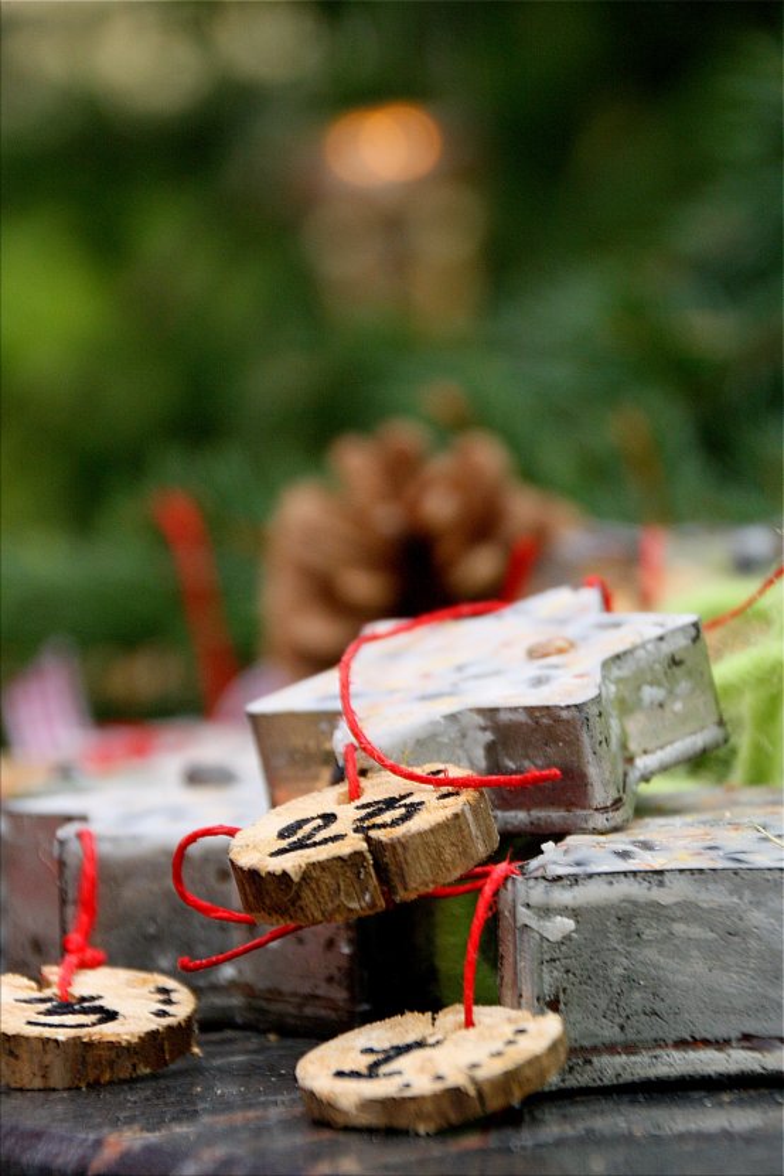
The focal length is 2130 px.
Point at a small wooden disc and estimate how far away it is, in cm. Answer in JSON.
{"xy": [432, 1067], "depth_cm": 27.6}
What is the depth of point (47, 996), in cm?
32.0
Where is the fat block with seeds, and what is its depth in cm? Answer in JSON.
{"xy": [515, 706], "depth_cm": 30.9}
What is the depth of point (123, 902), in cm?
34.0
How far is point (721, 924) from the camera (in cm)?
28.7
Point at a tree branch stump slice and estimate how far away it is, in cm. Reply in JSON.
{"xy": [360, 846], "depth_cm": 28.4}
